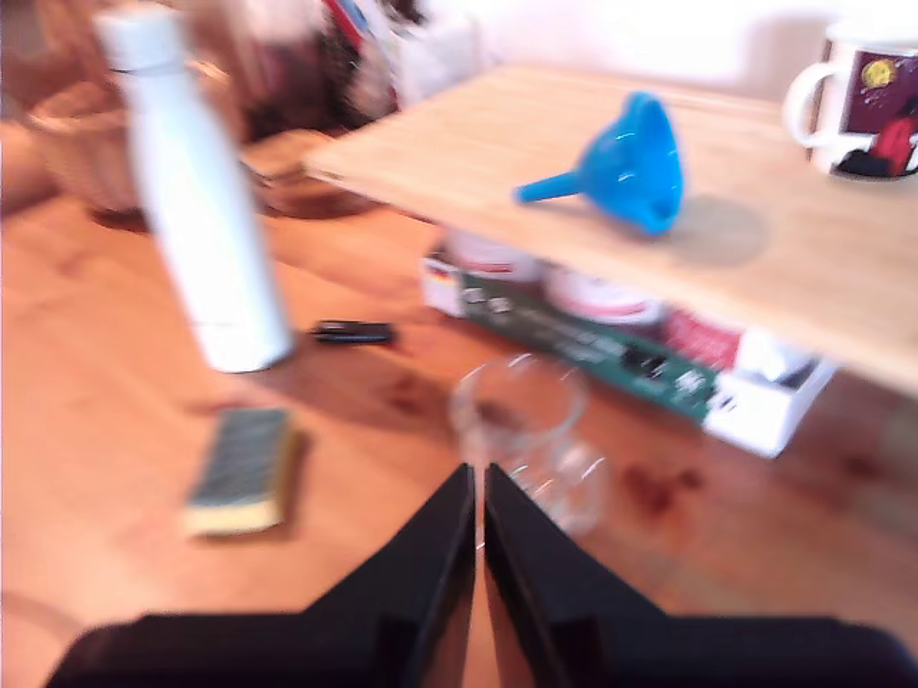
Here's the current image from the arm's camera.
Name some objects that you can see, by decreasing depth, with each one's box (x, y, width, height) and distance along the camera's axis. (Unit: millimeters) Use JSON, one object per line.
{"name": "brown wicker basket", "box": [26, 62, 219, 150], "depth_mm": 701}
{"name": "wooden board", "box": [1, 198, 917, 490], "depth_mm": 526}
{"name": "white bottle", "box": [96, 3, 198, 370], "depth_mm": 449}
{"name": "yellow black sponge", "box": [184, 408, 114, 127], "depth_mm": 414}
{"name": "white mug", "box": [783, 22, 135, 157], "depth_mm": 407}
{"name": "blue funnel", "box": [516, 93, 167, 142], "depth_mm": 364}
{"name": "wooden board", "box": [307, 67, 611, 326], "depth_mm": 354}

